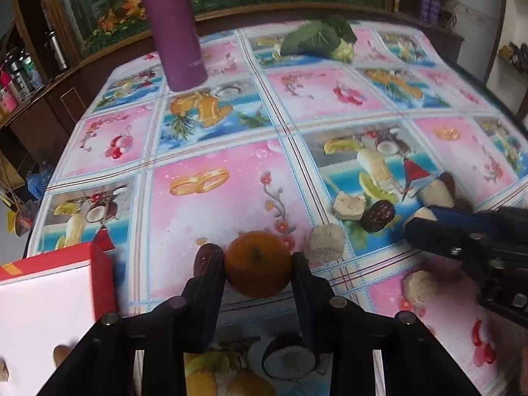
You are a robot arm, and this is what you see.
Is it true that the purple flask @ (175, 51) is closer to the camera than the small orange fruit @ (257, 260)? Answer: no
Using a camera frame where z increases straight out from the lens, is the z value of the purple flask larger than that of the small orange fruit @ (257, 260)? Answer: yes
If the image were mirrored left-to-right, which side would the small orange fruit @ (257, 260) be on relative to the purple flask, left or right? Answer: left
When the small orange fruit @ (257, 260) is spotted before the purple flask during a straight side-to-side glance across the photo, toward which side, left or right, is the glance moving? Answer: left
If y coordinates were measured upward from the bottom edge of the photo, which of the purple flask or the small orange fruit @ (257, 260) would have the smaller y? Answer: the small orange fruit
